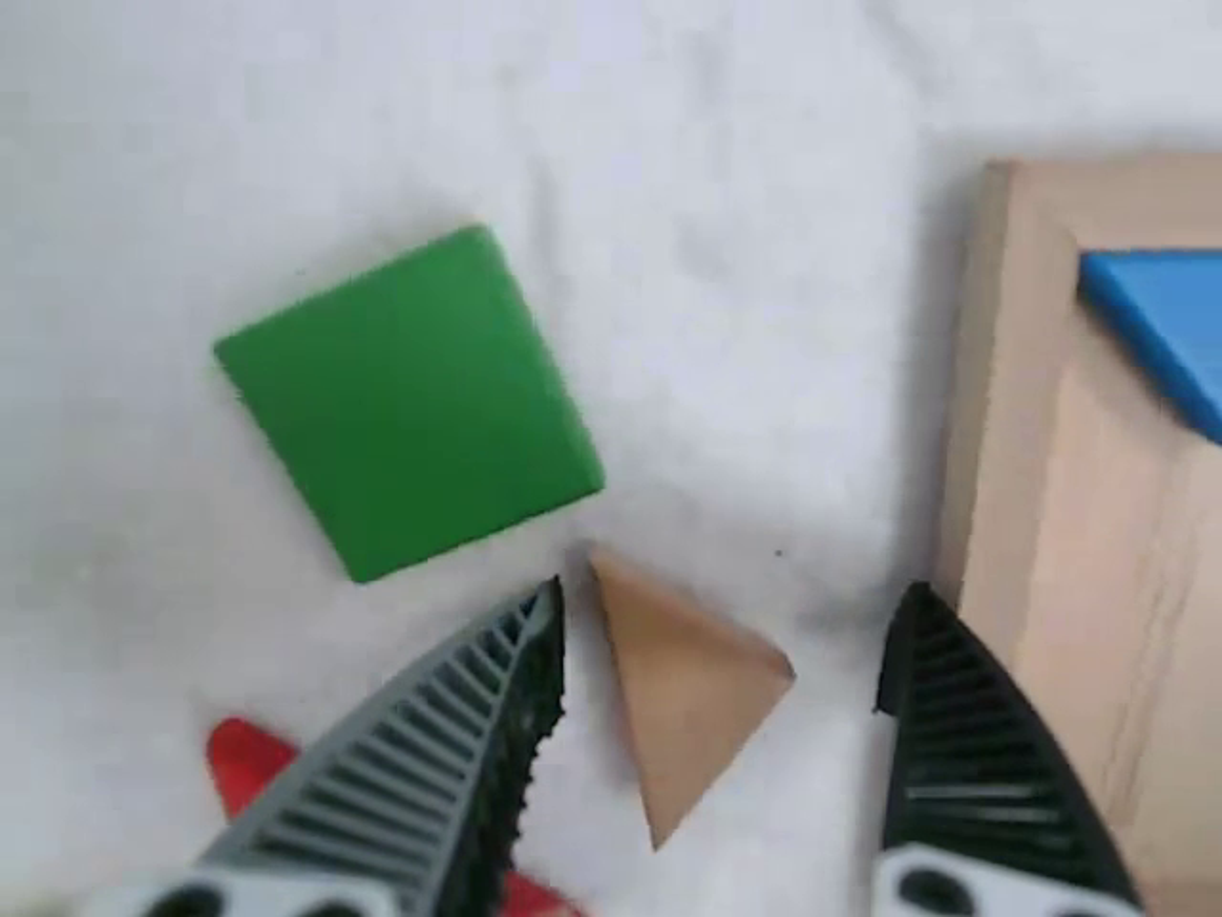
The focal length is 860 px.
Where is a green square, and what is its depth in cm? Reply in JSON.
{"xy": [409, 398], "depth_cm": 10.4}
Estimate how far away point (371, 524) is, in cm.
10.9
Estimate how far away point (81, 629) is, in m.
0.123
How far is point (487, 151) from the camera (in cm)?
10.3
